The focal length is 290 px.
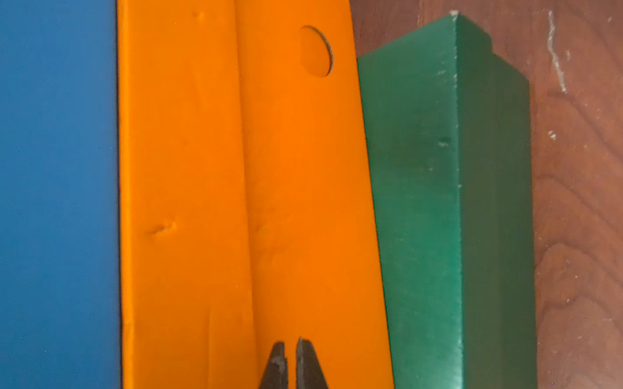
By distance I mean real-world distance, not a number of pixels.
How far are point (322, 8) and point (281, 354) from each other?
14.8 cm

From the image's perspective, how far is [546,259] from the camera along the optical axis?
0.659 ft

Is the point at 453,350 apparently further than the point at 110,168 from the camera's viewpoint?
Yes

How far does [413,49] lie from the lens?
141mm

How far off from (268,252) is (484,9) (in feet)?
0.768

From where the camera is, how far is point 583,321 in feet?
0.617

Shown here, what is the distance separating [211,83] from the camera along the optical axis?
0.102 m

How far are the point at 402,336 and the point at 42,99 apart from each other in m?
0.165

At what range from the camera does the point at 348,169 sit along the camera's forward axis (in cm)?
14.9

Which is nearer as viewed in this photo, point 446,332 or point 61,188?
point 61,188

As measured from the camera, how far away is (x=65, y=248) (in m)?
0.076

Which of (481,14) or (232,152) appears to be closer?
(232,152)

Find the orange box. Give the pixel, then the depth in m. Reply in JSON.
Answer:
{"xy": [243, 184], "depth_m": 0.106}

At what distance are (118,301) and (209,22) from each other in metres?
0.092

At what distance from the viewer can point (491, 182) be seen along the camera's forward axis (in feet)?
0.484

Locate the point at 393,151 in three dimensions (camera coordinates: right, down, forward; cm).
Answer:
(4.0, -2.0, 15.0)

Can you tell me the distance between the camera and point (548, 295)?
201mm

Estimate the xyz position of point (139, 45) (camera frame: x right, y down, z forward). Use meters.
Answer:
(-0.054, -0.044, 0.090)
